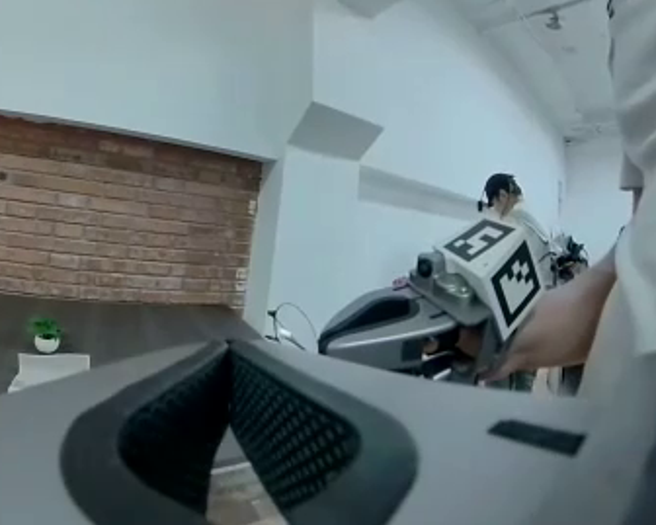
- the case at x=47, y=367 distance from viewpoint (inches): 18
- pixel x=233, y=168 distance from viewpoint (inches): 46
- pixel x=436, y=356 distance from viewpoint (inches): 11
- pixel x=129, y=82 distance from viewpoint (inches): 28
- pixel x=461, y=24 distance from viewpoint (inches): 83
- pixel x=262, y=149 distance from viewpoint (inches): 44
